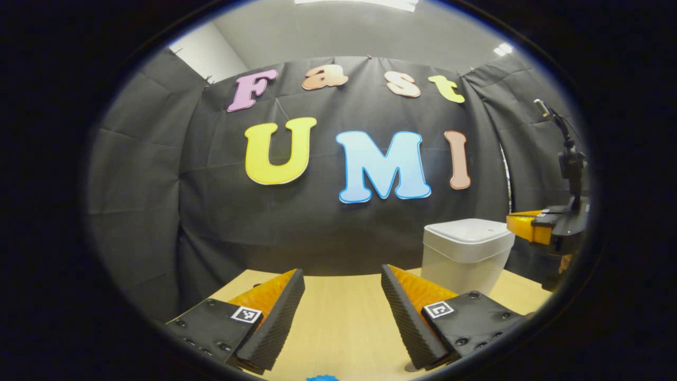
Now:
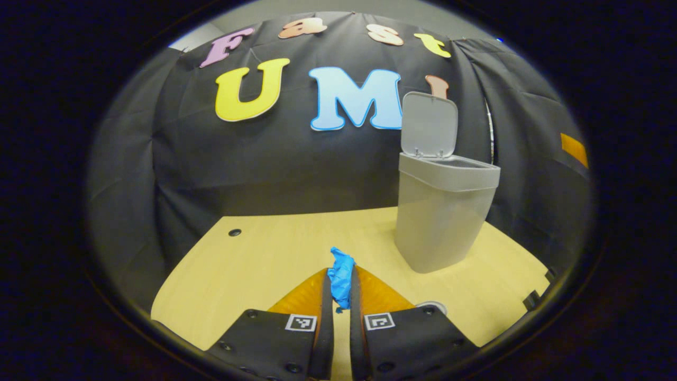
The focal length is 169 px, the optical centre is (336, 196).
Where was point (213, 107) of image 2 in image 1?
[244, 164]
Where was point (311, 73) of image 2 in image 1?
[338, 138]
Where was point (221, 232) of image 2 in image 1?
[245, 282]
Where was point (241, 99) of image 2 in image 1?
[271, 161]
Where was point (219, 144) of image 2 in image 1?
[249, 203]
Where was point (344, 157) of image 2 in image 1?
[370, 226]
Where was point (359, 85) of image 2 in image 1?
[384, 153]
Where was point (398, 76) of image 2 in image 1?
[419, 137]
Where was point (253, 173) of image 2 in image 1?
[282, 236]
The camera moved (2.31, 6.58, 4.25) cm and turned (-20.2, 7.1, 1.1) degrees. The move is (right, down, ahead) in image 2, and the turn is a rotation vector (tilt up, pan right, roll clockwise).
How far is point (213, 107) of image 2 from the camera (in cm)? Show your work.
Match in image 1: (244, 164)
Lens distortion: too large to triangulate
Depth ≈ 47.9 cm
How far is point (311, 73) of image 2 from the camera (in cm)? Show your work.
Match in image 1: (338, 138)
Lens distortion: too large to triangulate
Depth ≈ 48.8 cm
